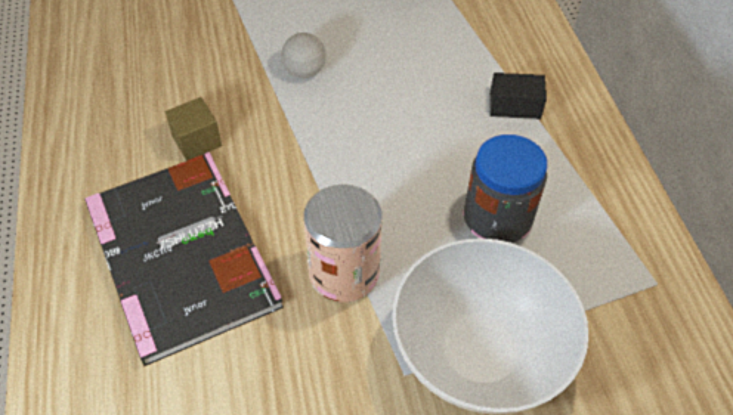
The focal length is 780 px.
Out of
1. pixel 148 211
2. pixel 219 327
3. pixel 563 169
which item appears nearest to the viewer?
pixel 219 327

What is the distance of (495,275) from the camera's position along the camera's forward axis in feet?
2.61

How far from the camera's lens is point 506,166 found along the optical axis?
781 millimetres

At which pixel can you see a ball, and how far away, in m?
(303, 55), 0.951 m

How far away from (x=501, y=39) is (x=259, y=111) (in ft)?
1.10

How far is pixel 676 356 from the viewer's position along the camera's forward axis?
77.9cm

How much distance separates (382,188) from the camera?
2.929ft

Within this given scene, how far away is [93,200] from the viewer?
0.86 meters

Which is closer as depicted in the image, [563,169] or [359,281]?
[359,281]

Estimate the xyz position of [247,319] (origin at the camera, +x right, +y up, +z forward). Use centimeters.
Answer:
(-12.1, -11.4, 79.1)

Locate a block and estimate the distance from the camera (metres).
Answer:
[194, 129], 0.883 metres

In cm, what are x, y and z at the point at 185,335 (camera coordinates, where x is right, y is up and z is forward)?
(-17.9, -12.7, 76.8)

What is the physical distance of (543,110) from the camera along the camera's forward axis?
0.94m

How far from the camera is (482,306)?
0.80 meters

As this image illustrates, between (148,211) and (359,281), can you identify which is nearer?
(359,281)

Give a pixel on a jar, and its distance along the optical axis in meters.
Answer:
(506, 188), 0.770 meters

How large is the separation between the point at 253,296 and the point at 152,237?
0.445 feet

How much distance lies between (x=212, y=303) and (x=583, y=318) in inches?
14.07

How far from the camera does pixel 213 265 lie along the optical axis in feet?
2.68

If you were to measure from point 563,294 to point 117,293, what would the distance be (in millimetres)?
444
